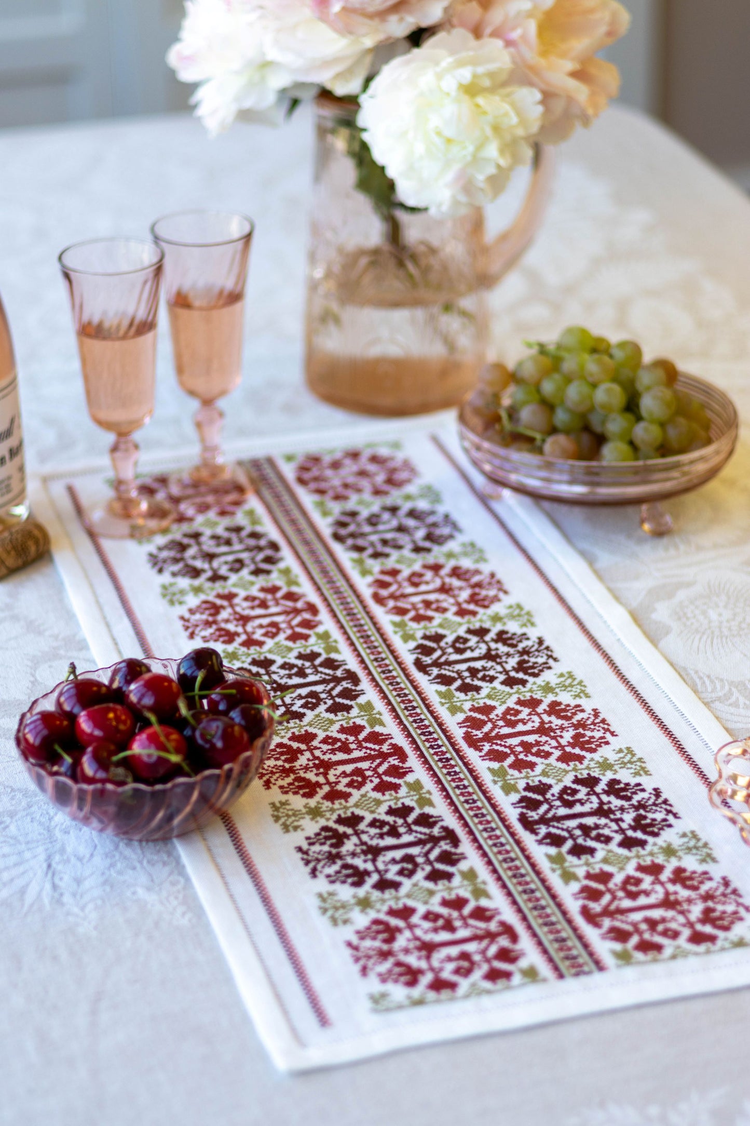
Not the pixel distance, the real one: how far is the pink champagne flute at (119, 365) from the grape bunch at (591, 403)? -> 0.3 m.
What is the depth value of the white peony flower at (450, 123)? -> 1.2 m.
Estimate how far from the lens the pink footed glass dish at (607, 474) is. -> 1.2 m.
For my lab report, what is the width of the white peony flower at (450, 123)? -> 0.1 m.
